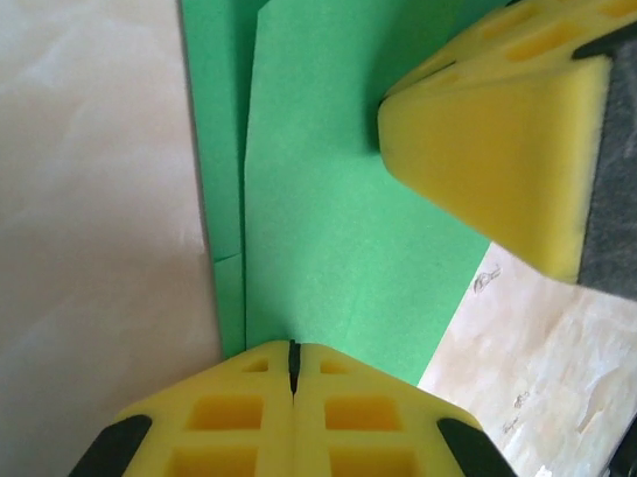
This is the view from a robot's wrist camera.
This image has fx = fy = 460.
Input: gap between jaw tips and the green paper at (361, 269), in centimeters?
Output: 2.5
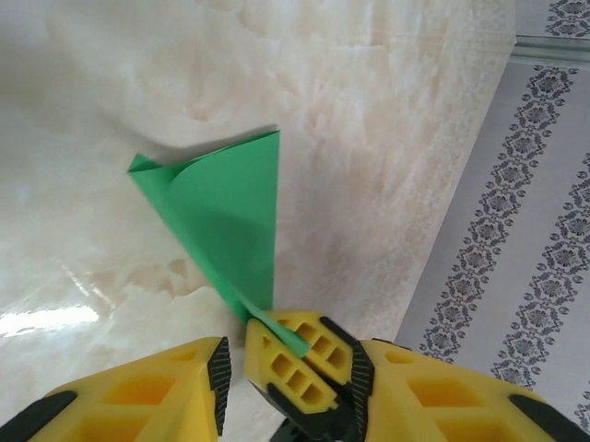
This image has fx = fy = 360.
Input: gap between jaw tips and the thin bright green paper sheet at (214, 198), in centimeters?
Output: 10.0
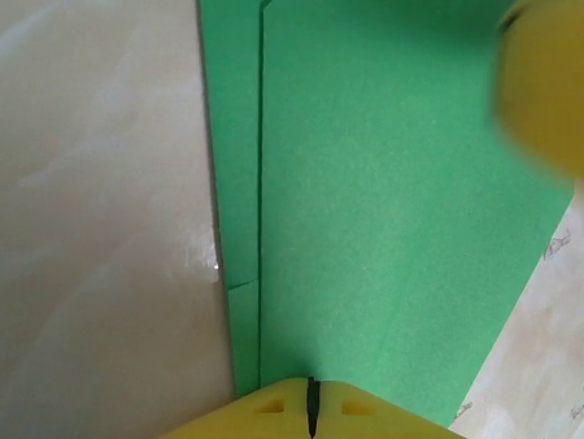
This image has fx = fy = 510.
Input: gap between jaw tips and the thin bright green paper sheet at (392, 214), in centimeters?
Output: 3.9
